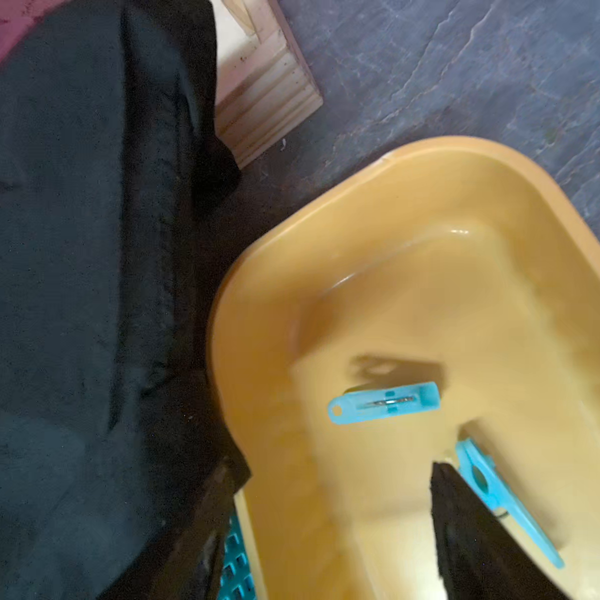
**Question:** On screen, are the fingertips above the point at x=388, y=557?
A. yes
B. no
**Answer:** A

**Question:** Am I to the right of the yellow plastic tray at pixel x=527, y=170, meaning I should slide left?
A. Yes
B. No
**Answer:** B

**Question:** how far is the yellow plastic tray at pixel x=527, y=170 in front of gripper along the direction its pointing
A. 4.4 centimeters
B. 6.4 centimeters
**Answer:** B

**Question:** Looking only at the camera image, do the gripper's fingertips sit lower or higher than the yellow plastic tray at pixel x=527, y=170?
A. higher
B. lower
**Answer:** B

